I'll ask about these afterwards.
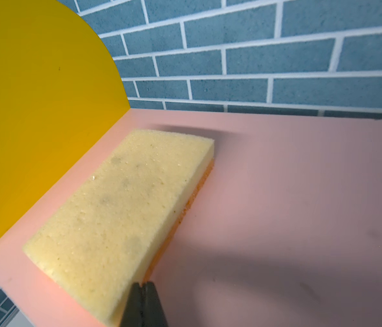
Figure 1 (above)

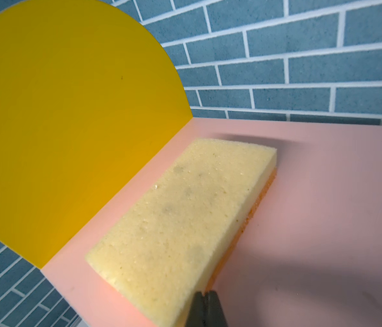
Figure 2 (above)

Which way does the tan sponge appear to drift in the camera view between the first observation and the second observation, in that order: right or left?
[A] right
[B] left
A
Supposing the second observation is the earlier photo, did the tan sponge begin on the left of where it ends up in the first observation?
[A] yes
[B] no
B
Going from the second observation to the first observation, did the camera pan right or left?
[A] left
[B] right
B
